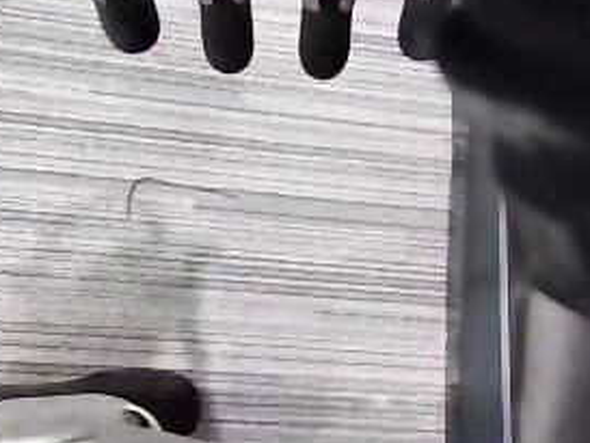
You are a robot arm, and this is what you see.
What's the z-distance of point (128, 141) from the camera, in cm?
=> ~62.9 cm
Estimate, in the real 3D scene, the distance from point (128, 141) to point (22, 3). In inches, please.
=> ~6.6 in
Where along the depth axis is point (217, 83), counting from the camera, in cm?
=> ~65.4 cm
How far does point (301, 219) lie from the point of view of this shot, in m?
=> ~0.643 m
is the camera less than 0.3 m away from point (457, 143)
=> No
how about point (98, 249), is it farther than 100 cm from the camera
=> No
